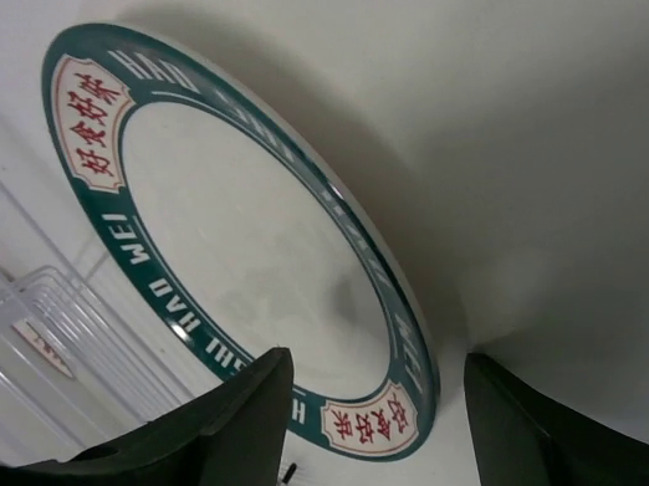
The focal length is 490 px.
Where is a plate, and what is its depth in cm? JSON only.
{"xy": [235, 231], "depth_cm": 18.0}
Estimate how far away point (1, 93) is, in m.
0.226
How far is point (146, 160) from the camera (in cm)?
17.9
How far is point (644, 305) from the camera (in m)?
0.102
